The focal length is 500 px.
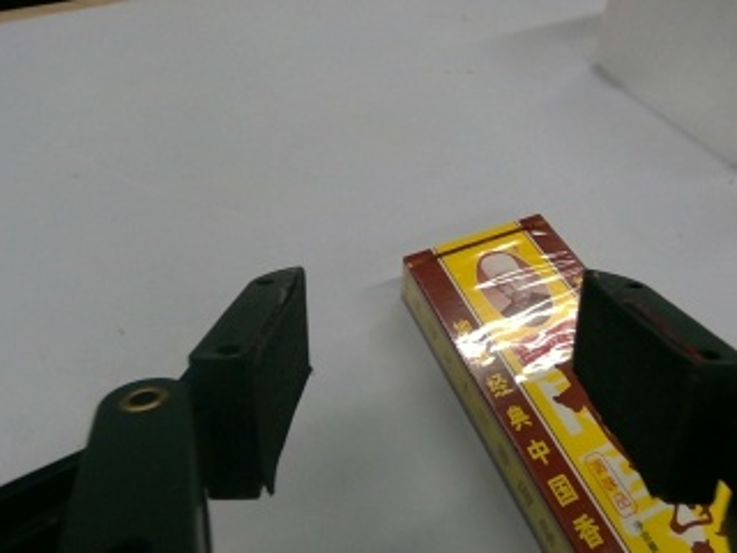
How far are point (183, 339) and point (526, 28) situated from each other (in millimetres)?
301

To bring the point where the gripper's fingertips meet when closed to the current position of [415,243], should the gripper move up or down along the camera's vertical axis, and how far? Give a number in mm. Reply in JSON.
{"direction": "up", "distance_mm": 22}

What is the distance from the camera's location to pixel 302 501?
15.5cm

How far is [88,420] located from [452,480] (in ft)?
0.406

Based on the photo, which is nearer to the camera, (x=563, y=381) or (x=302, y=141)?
(x=563, y=381)

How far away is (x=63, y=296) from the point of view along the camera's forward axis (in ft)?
0.676

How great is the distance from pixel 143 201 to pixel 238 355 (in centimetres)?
19.5

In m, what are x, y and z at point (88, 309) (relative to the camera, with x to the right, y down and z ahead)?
(-0.110, 0.013, 0.202)

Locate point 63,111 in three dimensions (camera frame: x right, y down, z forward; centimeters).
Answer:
(-16.8, -9.1, 28.3)

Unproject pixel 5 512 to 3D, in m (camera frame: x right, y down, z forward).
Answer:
(-0.043, 0.028, 0.062)

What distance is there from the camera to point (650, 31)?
0.834 ft

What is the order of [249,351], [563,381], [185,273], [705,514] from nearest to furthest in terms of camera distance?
[249,351] → [705,514] → [563,381] → [185,273]

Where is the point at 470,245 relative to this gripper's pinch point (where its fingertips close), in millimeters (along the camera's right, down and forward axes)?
(23, -19, 73)

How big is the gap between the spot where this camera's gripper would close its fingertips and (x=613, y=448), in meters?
0.071

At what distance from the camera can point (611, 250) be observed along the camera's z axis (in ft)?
0.701

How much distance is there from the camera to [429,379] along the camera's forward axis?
7.03 inches

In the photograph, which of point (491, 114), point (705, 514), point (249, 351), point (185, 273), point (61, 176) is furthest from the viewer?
point (491, 114)

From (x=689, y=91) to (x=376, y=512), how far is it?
252 millimetres

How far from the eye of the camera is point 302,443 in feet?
0.544

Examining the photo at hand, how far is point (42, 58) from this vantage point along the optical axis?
1.040 feet

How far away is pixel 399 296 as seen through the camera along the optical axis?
0.202m

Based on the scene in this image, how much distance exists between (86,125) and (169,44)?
88mm

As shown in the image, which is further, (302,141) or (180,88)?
(180,88)

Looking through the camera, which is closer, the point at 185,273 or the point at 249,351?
the point at 249,351

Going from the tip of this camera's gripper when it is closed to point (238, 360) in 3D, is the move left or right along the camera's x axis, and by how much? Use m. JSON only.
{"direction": "left", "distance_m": 0.033}

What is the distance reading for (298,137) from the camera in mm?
265

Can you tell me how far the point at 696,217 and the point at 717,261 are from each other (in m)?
0.027
